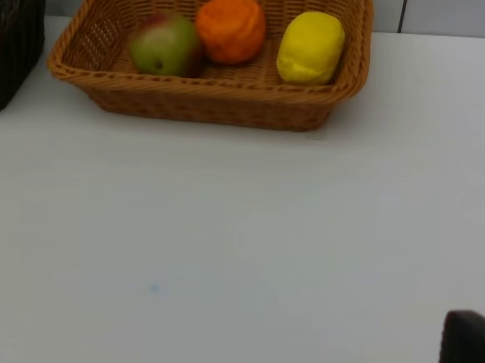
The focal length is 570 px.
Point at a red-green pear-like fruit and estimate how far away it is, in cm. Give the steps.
Position in the image: (166, 46)
Edge pixels: (130, 44), (202, 44)
Span in the image = 202 - 130 = 72 px
True span ≈ 7.1 cm
Depth = focal length · true span / span in the image = 570 · 7.1 / 72 = 56.2 cm
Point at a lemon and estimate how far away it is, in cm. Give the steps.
Position in the image: (310, 51)
Edge pixels: (283, 40), (339, 59)
Span in the image = √((339 - 283)² + (59 - 40)²) = 59 px
True span ≈ 5.6 cm
Depth = focal length · true span / span in the image = 570 · 5.6 / 59 = 54.1 cm
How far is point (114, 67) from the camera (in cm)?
62.6
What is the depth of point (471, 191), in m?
0.481
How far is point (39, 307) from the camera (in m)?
0.442
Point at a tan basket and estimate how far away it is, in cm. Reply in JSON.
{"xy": [248, 95], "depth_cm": 48.7}
